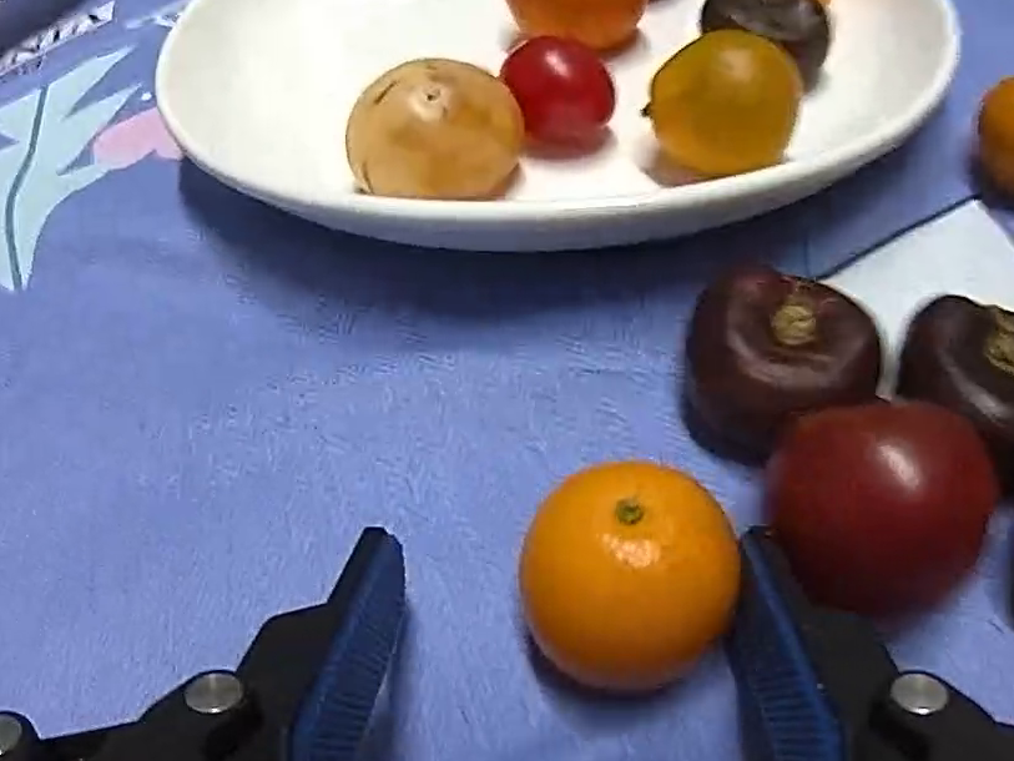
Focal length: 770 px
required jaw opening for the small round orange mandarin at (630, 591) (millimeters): 33
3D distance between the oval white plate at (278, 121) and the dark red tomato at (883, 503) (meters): 0.20
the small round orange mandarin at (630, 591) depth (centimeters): 10
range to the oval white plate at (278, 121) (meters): 0.22
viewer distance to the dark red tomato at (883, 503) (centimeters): 10
